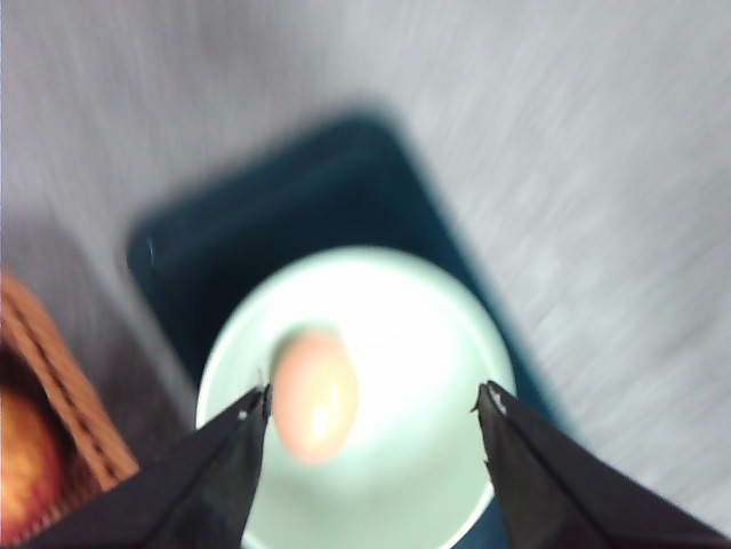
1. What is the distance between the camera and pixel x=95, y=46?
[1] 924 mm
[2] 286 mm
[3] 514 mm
[2]
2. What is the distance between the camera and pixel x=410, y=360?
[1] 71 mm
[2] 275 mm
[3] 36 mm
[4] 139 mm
[2]
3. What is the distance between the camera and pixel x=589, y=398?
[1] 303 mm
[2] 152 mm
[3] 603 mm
[1]
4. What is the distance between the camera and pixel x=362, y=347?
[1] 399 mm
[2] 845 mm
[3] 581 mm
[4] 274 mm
[4]
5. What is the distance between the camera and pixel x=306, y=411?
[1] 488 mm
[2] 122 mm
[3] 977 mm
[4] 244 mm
[4]
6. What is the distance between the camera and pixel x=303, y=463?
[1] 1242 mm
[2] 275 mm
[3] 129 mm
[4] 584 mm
[2]
